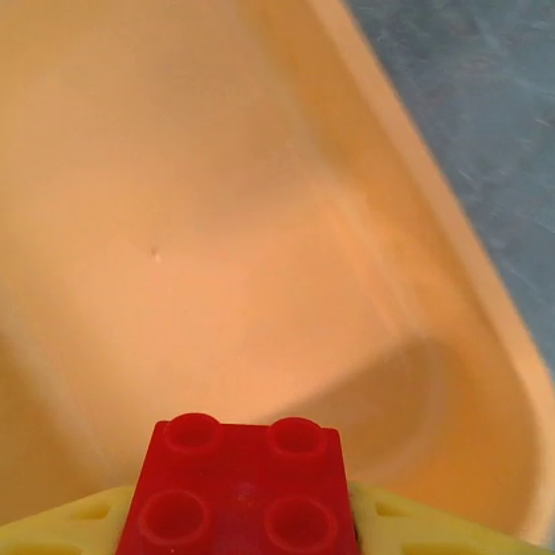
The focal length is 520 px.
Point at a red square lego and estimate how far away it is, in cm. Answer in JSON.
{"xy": [243, 531], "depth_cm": 6.9}
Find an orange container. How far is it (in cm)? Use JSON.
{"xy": [143, 225], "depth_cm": 18.5}
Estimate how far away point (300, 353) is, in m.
0.18
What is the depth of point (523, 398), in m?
0.11
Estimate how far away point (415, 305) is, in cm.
16.7
